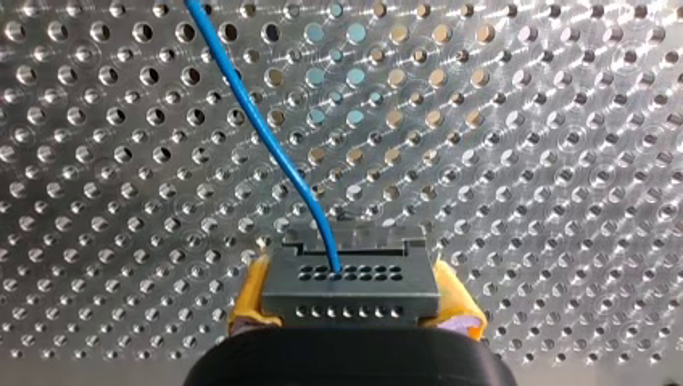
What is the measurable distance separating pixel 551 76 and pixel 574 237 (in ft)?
0.30

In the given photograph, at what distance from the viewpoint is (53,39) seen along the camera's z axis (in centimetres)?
23.3

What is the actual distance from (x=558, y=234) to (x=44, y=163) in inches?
11.09

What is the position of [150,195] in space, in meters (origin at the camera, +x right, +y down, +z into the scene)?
(-0.105, -0.006, 0.265)

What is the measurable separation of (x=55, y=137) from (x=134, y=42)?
0.223 ft

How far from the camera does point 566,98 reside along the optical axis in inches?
9.55

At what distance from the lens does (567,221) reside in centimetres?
26.9

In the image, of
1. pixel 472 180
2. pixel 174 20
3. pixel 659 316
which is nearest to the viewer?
pixel 174 20

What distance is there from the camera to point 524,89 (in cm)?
24.1

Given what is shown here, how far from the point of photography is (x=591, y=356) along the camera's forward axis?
1.015ft

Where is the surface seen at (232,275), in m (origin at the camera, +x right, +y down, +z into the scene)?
(-0.065, 0.041, 0.287)

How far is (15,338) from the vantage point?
0.999 ft

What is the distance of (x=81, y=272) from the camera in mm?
285

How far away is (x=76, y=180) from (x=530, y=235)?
251mm

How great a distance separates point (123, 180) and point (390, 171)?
0.471 feet

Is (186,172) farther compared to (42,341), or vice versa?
(42,341)

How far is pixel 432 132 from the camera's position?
25.0 cm

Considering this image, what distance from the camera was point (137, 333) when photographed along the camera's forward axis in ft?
0.99

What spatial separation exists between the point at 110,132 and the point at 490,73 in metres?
0.19

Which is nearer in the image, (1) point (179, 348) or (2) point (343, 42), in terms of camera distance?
(2) point (343, 42)

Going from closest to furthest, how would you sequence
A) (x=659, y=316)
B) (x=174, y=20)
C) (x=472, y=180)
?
(x=174, y=20) < (x=472, y=180) < (x=659, y=316)

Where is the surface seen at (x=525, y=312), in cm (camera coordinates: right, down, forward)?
(11.0, 6.4, 29.4)

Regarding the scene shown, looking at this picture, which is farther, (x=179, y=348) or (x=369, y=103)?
(x=179, y=348)
